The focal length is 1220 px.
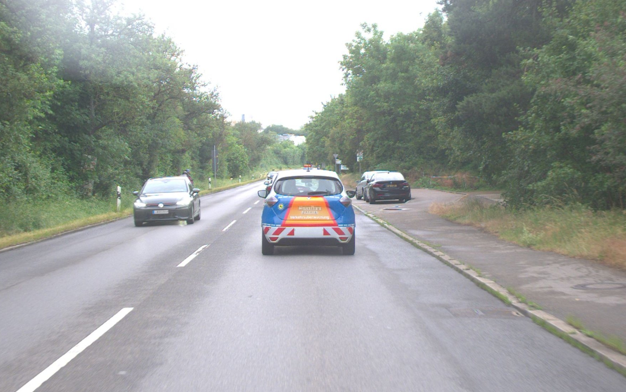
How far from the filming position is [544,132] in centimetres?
2739

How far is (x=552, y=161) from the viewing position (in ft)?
98.5

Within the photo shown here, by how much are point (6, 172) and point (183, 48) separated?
92.6 ft

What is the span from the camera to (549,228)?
23.6 m

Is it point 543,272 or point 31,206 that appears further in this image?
point 31,206

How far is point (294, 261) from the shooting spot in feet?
67.7

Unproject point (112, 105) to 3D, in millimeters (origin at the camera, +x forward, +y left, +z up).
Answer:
(54986, 9091, 4086)

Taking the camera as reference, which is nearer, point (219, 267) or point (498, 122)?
point (219, 267)

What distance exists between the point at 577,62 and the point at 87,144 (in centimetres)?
3060

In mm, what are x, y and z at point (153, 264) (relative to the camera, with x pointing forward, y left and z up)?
(20259, 2659, -1128)

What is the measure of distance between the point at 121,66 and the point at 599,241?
40.2 metres

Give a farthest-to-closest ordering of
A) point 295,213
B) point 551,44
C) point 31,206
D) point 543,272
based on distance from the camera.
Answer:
point 31,206
point 551,44
point 295,213
point 543,272

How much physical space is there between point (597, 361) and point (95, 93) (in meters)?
44.9

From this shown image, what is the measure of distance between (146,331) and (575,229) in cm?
1193

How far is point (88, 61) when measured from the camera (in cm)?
5315

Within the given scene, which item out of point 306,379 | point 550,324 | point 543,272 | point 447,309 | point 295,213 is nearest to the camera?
point 306,379

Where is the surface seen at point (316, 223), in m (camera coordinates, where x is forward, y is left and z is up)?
(20.93, -0.05, -0.46)

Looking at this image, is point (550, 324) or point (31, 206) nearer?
point (550, 324)

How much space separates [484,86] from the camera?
109 feet

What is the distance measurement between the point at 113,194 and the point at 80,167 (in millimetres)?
2153

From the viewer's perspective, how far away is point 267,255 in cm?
2161

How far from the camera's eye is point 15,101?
37.5 meters

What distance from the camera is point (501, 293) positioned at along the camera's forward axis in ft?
50.2
